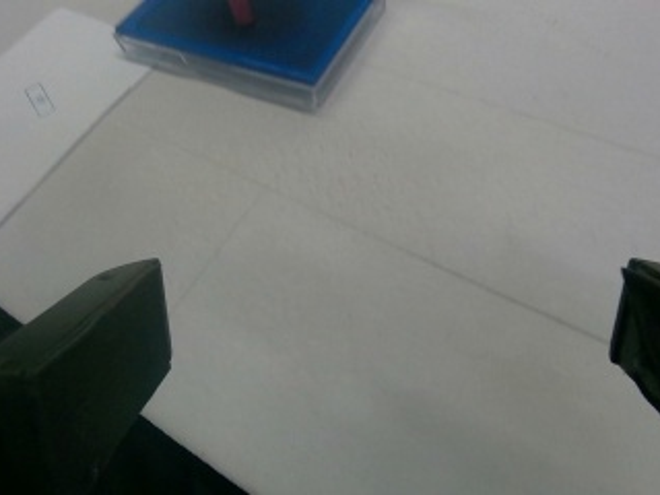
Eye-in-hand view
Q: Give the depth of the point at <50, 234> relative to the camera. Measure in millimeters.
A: 222 millimeters
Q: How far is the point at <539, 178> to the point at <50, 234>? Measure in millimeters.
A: 232 millimeters
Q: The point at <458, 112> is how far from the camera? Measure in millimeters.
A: 221 millimeters
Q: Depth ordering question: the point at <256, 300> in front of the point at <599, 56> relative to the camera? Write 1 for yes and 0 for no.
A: 1
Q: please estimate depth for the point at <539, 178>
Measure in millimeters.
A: 198 millimeters
